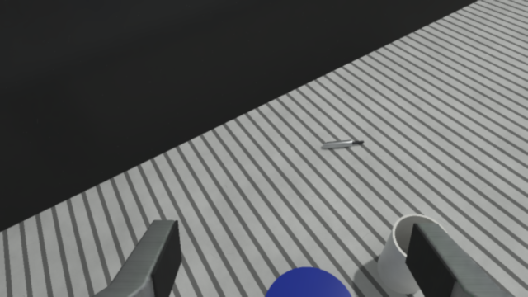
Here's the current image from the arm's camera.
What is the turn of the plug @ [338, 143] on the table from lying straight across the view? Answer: 3 deg
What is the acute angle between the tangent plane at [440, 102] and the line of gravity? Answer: 90 deg
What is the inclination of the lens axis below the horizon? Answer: 49 deg
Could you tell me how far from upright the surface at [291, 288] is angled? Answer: 90 deg
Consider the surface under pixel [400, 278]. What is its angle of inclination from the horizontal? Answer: 90 deg
